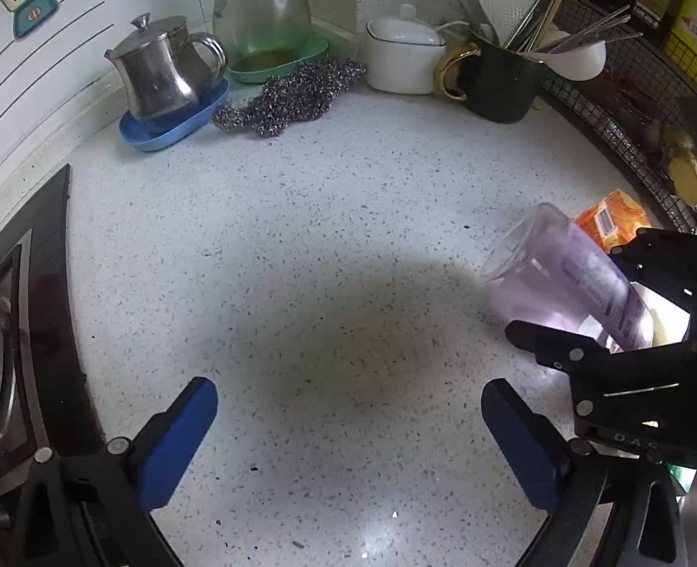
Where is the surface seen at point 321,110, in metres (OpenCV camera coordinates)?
(-0.022, -0.146, 0.236)

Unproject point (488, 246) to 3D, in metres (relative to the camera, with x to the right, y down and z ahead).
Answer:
(0.092, -0.024, 0.191)

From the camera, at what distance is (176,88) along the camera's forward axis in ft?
0.66

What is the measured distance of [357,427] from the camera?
0.495 ft

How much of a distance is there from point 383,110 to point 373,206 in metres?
0.11

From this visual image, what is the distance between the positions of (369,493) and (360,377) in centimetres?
6.4

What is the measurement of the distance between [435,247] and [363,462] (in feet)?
0.43

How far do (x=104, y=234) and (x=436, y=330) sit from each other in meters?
0.26

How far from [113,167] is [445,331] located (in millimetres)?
330

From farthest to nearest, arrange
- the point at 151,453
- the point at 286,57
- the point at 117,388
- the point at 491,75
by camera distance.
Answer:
the point at 286,57 → the point at 491,75 → the point at 117,388 → the point at 151,453

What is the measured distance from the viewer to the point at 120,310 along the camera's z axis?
176 mm

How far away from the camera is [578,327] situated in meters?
0.13

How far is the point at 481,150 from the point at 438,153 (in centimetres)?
4.0

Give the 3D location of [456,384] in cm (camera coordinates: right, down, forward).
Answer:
(6.0, 5.5, 15.9)

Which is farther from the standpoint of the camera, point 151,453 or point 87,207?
point 87,207

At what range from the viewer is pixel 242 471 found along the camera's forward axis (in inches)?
5.54

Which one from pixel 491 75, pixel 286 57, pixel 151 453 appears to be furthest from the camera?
pixel 286 57

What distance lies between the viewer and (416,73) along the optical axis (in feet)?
0.76

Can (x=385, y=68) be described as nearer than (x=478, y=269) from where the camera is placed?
No

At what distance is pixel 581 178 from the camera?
21.8 cm

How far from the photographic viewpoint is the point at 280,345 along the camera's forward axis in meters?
0.17

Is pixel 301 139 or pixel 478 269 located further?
pixel 301 139

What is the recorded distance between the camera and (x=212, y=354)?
166 millimetres
